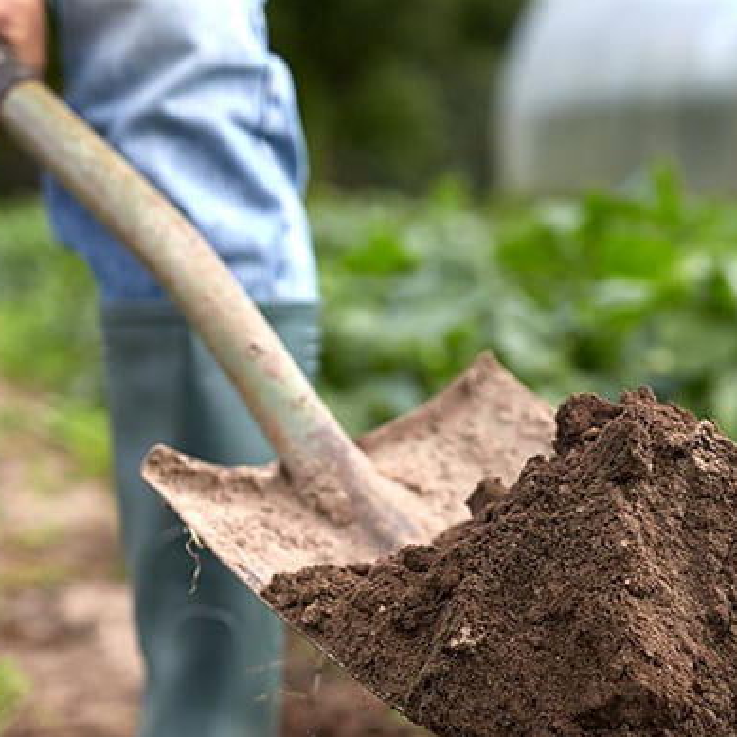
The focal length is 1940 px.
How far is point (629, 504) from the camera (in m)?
0.76
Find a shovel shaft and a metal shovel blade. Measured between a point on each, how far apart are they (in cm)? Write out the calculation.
Shovel shaft: at (209, 311), depth ~ 87.7 cm
Metal shovel blade: at (395, 449), depth ~ 96.6 cm
Difference in the image plane ~ 10.6 cm
Depth difference = 96.6 - 87.7 = 8.9 cm
Straight-line distance = sqrt(difference in the image plane**2 + depth difference**2) = sqrt(10.6**2 + 8.9**2) = 13.8 cm
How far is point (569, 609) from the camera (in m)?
0.74
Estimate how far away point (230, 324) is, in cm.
87.7
